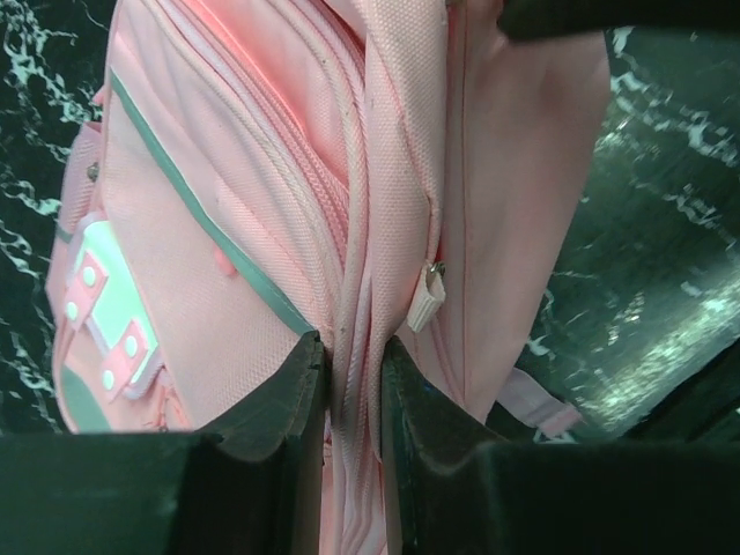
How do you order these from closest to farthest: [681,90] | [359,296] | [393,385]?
[393,385] → [359,296] → [681,90]

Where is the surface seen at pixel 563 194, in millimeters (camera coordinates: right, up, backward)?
(61, 26, -158)

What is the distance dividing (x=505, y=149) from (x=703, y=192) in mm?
255

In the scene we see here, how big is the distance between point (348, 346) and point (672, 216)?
0.959ft

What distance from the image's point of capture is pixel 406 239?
114mm

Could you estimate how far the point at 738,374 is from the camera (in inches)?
12.19

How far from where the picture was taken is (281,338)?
15.8 centimetres

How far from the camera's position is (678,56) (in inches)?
13.21

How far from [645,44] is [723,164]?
0.097 metres

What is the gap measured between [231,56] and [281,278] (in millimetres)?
63

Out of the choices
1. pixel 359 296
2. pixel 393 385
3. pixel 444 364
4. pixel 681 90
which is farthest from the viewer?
pixel 681 90

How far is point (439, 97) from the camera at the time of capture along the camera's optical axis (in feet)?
0.364

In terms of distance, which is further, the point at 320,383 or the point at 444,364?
the point at 444,364

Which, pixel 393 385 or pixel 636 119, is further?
pixel 636 119

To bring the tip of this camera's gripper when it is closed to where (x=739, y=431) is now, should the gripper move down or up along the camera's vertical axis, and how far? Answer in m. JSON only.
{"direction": "down", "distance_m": 0.076}

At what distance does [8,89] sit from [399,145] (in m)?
0.571

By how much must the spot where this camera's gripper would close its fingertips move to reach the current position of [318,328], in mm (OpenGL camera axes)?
(-9, 5, 16)

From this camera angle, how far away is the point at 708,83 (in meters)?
0.329

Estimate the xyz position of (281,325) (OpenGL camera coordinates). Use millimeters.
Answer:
(-28, -15, -157)

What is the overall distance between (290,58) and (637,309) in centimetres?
28.7

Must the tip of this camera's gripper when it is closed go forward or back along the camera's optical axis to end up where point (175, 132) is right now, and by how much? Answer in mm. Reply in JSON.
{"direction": "forward", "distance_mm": 21}

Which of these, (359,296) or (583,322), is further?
(583,322)

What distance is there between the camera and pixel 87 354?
315 millimetres

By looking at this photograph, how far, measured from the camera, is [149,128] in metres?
0.182

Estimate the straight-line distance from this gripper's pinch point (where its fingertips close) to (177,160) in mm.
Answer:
89

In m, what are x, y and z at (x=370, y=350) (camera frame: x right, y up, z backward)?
(0.000, -0.018, -0.121)

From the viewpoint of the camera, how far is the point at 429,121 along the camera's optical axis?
0.361 feet
